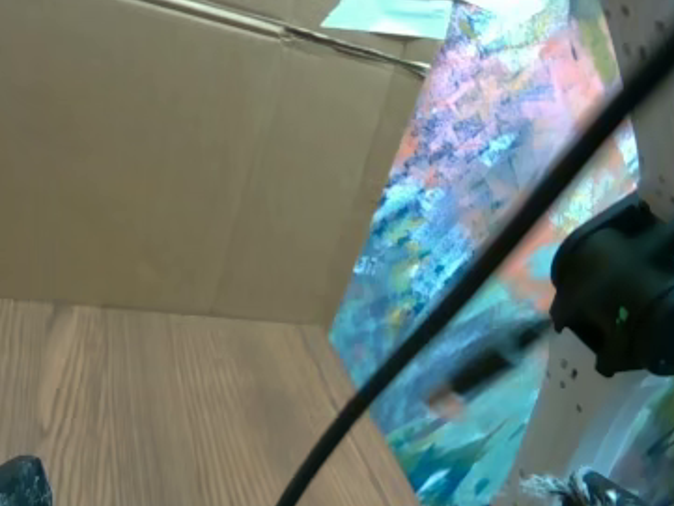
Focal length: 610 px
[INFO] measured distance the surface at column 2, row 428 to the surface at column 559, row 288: 575 mm.
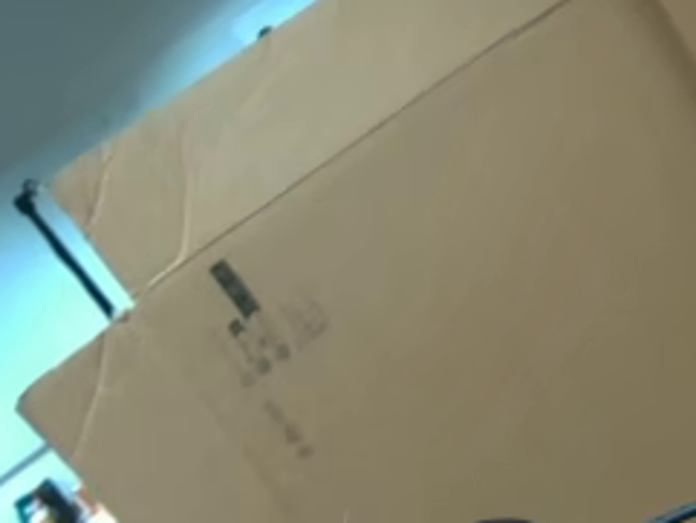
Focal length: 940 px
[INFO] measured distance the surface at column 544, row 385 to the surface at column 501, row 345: 69 mm.
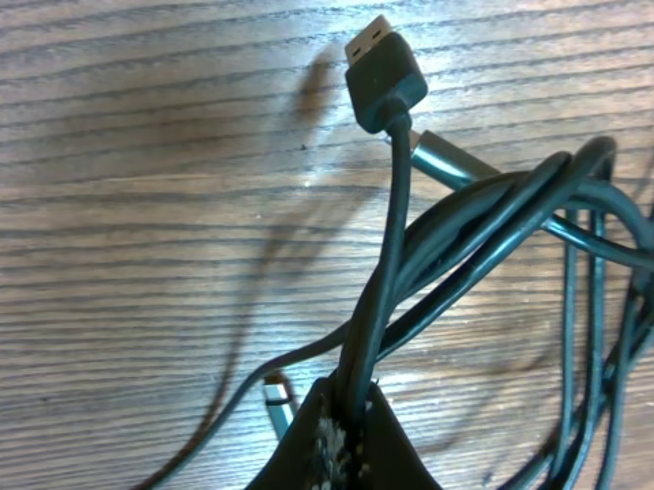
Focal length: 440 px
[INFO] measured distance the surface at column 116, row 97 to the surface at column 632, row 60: 175 mm.
